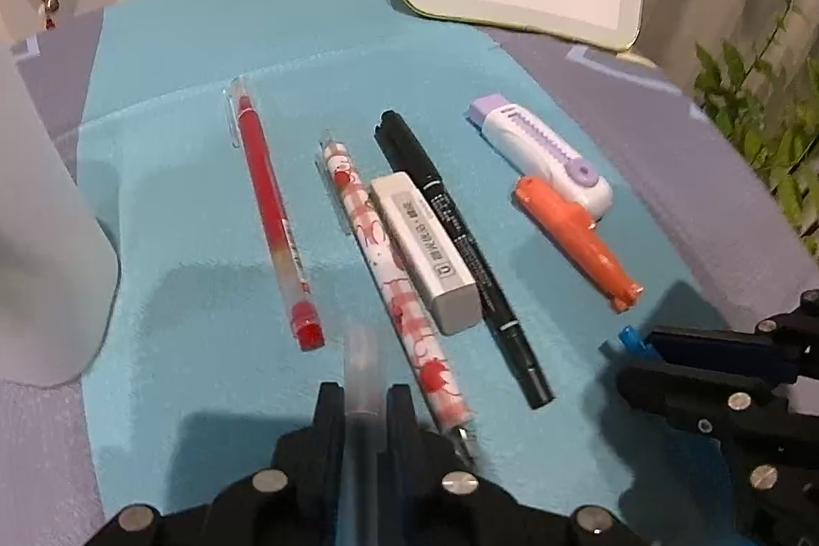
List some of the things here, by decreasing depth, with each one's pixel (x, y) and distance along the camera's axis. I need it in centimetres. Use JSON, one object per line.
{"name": "black marker", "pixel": [402, 150], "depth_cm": 17.4}
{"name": "orange marker", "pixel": [569, 224], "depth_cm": 15.7}
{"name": "white eraser", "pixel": [445, 283], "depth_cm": 13.9}
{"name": "red pen", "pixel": [301, 312], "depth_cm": 13.7}
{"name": "red and white pen", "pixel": [435, 378], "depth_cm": 12.6}

